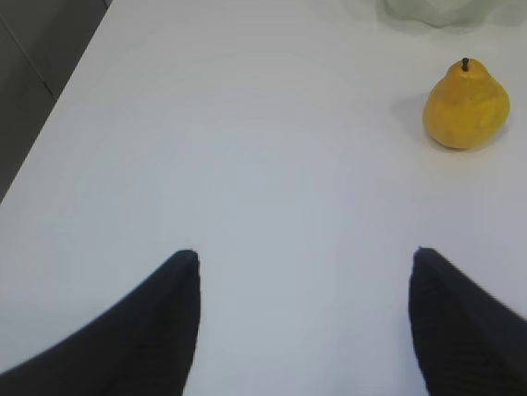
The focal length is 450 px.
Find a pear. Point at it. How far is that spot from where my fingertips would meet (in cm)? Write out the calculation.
Where the fingertips would meet: pixel (306, 295), depth ~ 12.0 cm
Pear: pixel (467, 107), depth ~ 38.3 cm
Forward = object depth - fingertip depth = 38.3 - 12.0 = 26.3 cm
Right of the fingertips ~ 14.1 cm
Down from the fingertips ~ -8.0 cm
Total distance = sqrt(forward**2 + right**2 + down**2) = sqrt(26.3**2 + 14.1**2 + (-8.0)**2) = 30.9 cm
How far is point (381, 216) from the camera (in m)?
0.39
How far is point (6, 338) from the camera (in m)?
0.34
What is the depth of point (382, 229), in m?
0.38
